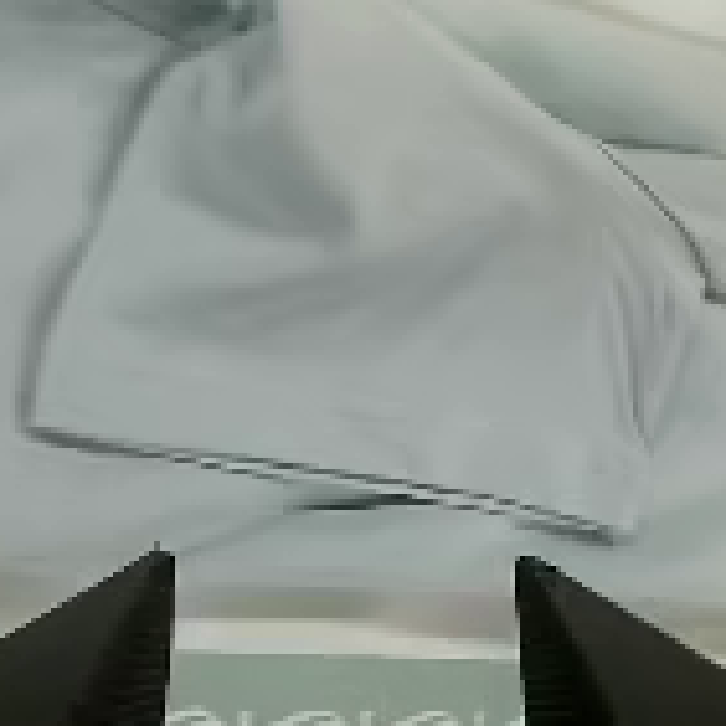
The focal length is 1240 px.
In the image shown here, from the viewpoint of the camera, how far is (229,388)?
13.14 inches

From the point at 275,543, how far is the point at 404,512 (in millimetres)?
39

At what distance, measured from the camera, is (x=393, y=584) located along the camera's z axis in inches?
13.51

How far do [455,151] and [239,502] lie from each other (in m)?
0.124

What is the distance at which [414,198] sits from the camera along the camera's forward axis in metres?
0.364

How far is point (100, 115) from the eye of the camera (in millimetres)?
332

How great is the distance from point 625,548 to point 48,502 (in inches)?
6.80

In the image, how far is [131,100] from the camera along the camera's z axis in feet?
1.101

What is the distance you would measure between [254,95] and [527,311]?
0.336 ft

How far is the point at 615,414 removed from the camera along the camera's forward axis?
14.96 inches

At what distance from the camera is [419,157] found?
367 mm

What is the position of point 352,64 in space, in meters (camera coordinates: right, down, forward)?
(-0.003, -0.087, 0.363)

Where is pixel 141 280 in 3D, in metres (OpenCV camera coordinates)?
(-0.059, -0.022, 0.329)

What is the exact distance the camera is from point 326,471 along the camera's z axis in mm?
341

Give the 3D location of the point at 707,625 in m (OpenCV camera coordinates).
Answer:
(0.107, 0.082, 0.382)

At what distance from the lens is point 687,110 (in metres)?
0.407

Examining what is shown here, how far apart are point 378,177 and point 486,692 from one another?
0.151 meters

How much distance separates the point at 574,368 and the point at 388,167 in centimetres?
8.3
